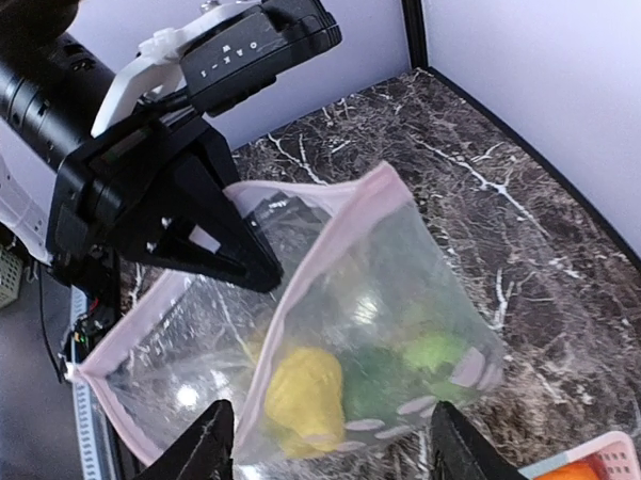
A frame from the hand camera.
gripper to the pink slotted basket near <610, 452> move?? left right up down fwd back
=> right: 264 mm, down: 198 mm, forward: 60 mm
